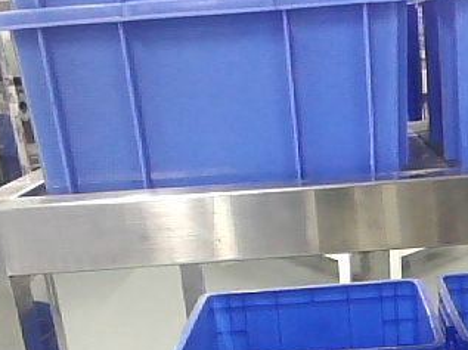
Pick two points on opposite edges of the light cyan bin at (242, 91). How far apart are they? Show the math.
Actual size ≈ 31.9 cm
Edges: (32, 107), (404, 79)
Size in pixels = √((404 - 32)² + (107 - 79)²) = 373 px
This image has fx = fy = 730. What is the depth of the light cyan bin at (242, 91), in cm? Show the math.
Distance = focal length · actual size / size in pixels = 730 · 31.9 / 373 = 62.4 cm
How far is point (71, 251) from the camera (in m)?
0.602
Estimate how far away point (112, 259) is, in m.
0.607
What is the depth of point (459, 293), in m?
1.437
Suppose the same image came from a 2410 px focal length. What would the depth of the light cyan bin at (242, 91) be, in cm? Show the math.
Distance = focal length · actual size / size in pixels = 2410 · 31.9 / 373 = 206.1 cm
